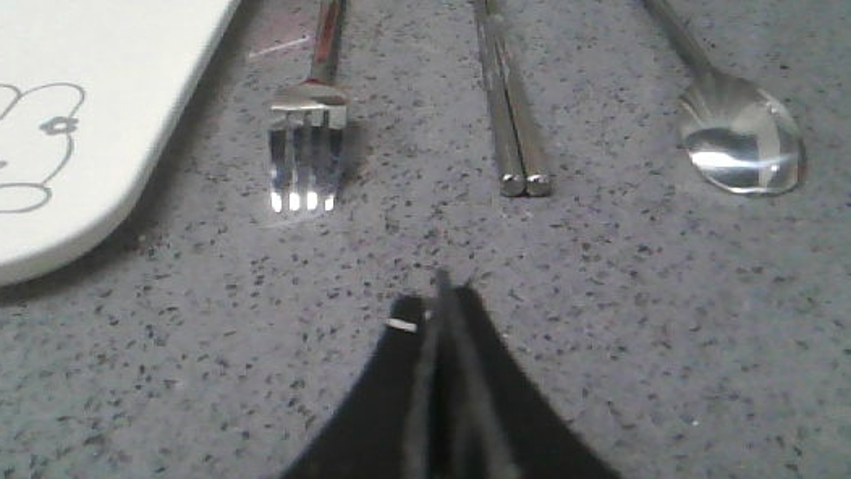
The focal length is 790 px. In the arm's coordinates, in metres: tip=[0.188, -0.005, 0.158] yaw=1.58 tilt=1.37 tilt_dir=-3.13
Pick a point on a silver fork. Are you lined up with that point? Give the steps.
Silver fork: at (314, 99)
Going straight down, the gripper lands: below the picture
Error right in the picture ~ -0.037 m
Error up in the picture ~ 0.119 m
Picture right, in the arm's axes = (cos(yaw), sin(yaw)) = (cos(1.58), sin(1.58)) = (-0.009, 1.000)
Picture up, in the arm's axes = (-sin(yaw), cos(yaw)) = (-1.000, -0.009)
Move = error right * picture right + error up * picture up = -0.037 * (-0.009, 1.000) + 0.119 * (-1.000, -0.009) = (-0.119, -0.038) m
Target = tip + move = (0.188, -0.005) + (-0.119, -0.038) = (0.069, -0.043) m
Length of the move = sqrt((-0.119)**2 + (-0.038)**2) = 0.125 m
Lined up (within 0.02 m)? 0.125 >= 0.02, so no
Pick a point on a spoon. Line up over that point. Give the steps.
Spoon: at (720, 96)
Going straight down, the gripper lands: below the picture
Error right in the picture ~ 0.093 m
Error up in the picture ~ 0.152 m
Picture right, in the arm's axes = (cos(yaw), sin(yaw)) = (cos(1.58), sin(1.58)) = (-0.009, 1.000)
Picture up, in the arm's axes = (-sin(yaw), cos(yaw)) = (-1.000, -0.009)
Move = error right * picture right + error up * picture up = 0.093 * (-0.009, 1.000) + 0.152 * (-1.000, -0.009) = (-0.153, 0.092) m
Target = tip + move = (0.188, -0.005) + (-0.153, 0.092) = (0.035, 0.087) m
Length of the move = sqrt((-0.153)**2 + 0.092**2) = 0.179 m
Already lined up (within 0.02 m)? 0.179 >= 0.02, so no
